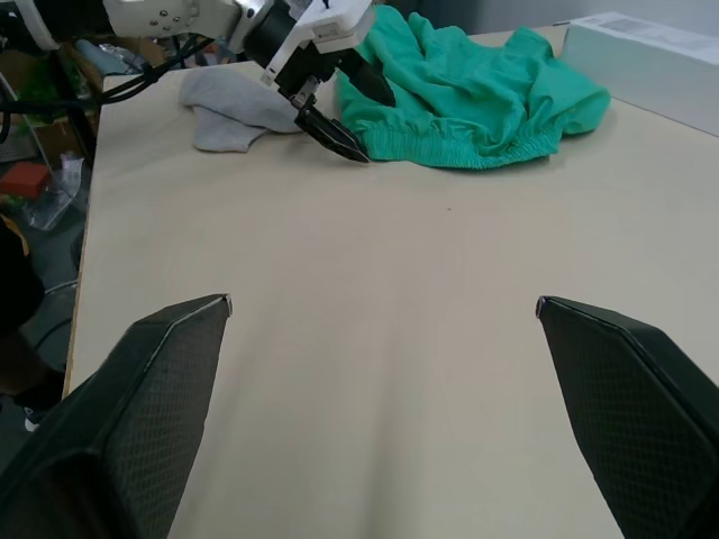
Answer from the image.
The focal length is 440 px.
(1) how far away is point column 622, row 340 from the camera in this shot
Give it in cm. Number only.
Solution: 7.1
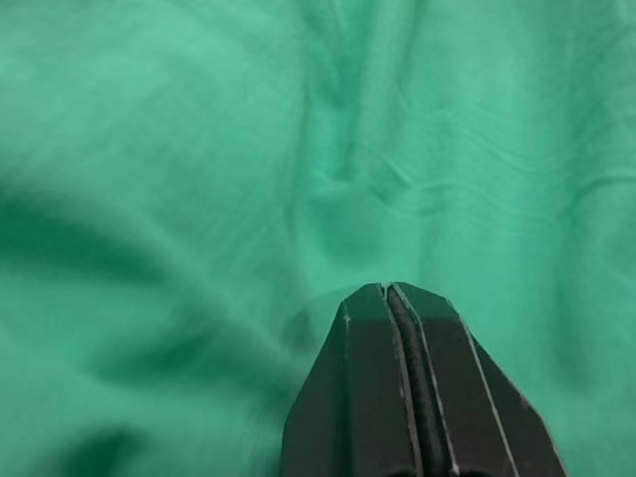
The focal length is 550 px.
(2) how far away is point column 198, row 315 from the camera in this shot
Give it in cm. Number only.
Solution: 8.4
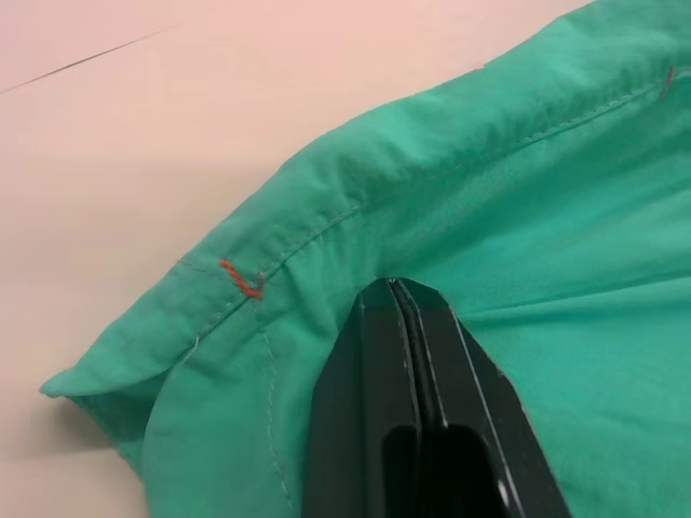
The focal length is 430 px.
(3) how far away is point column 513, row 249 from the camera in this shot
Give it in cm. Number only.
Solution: 9.6
